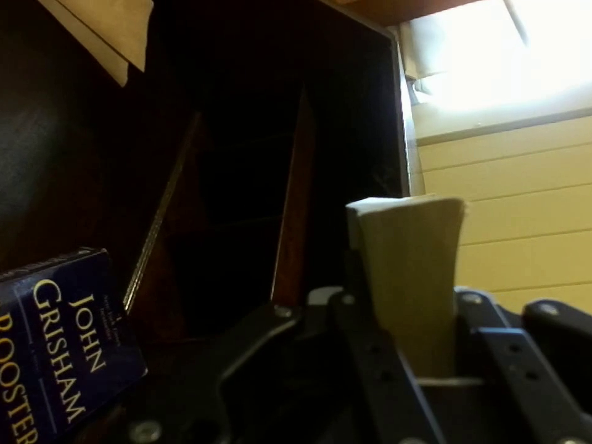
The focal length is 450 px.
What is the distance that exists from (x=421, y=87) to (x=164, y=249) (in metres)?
0.67

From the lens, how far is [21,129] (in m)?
0.33

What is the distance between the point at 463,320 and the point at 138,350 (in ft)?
1.02

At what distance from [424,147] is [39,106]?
0.66m

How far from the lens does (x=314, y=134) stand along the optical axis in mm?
562

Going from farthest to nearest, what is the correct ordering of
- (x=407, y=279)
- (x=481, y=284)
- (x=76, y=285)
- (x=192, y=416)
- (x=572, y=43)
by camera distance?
(x=572, y=43)
(x=481, y=284)
(x=76, y=285)
(x=407, y=279)
(x=192, y=416)

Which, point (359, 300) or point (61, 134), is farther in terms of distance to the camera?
point (61, 134)

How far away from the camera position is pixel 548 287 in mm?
600

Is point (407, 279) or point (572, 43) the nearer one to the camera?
point (407, 279)

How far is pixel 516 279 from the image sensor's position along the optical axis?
62.2 cm

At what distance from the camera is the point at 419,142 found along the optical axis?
845mm

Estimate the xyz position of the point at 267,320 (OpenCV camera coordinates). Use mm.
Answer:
(-7, 25, 115)

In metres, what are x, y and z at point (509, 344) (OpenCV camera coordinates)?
(0.047, 0.027, 0.098)

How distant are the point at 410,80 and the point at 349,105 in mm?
403

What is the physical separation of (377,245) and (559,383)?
2.16 inches

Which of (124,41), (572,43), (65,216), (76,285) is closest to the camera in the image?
(76,285)

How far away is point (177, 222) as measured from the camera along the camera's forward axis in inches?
19.46

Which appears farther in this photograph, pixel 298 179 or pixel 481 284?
pixel 481 284

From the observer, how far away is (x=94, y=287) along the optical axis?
0.34m

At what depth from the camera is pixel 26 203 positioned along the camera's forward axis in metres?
0.33

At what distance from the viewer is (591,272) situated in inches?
23.30

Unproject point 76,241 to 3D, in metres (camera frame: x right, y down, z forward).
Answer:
(-0.175, 0.016, 0.365)

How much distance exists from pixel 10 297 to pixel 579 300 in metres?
0.62
